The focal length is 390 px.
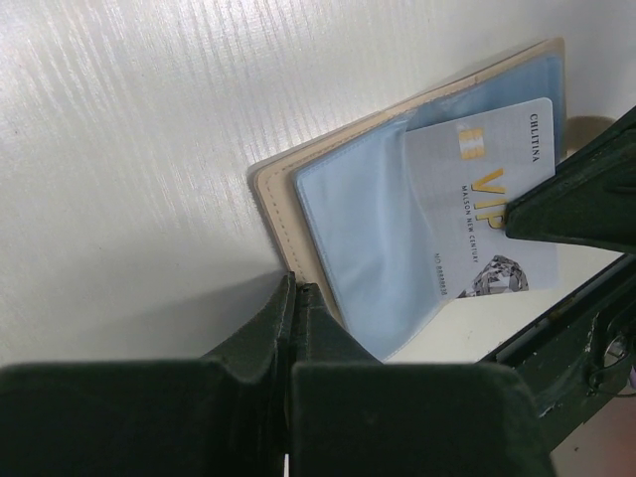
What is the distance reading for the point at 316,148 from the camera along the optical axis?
0.137m

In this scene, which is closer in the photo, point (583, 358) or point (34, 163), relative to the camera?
point (34, 163)

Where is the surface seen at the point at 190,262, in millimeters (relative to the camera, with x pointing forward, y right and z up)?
(130, -44, -7)

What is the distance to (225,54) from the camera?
11.6cm

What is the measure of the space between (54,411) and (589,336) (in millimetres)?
359

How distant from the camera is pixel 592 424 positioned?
35.3cm

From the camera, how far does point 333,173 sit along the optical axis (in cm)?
13.9

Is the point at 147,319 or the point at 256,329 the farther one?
the point at 147,319

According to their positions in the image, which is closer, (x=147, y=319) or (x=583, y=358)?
(x=147, y=319)

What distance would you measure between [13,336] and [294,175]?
0.318 feet

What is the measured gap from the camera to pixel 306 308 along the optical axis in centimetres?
11.3

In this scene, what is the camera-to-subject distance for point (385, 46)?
141mm

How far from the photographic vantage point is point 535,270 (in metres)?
0.167

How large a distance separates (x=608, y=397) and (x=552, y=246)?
0.285m

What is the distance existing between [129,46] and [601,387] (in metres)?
0.409

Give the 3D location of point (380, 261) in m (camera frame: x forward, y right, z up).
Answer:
(0.159, 0.024, -0.008)

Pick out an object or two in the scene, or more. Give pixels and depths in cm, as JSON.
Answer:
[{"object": "thin silver-grey plastic card", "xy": [485, 189], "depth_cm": 15.3}, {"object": "soft folding card holder", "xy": [348, 214], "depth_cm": 14.6}]

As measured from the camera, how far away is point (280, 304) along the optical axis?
0.117 metres
